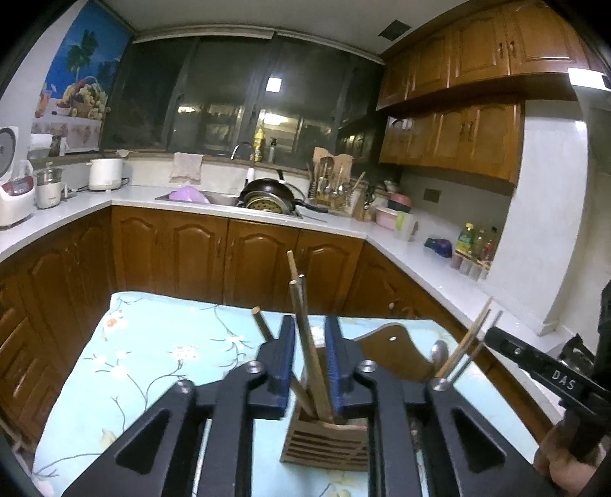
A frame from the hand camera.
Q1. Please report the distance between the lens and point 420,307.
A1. 72.2 centimetres

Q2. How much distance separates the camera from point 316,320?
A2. 47.9 centimetres

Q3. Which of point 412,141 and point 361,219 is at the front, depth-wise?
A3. Point 412,141

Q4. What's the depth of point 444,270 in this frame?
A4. 89.4 centimetres

